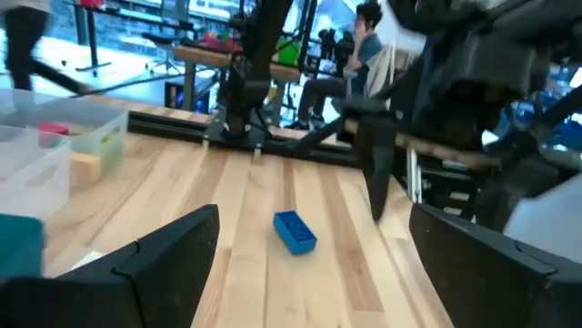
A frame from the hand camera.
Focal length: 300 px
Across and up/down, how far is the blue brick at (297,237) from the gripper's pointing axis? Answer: left: 0.5 cm, down: 15.6 cm
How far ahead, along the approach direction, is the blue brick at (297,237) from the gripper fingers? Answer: 22.4 cm
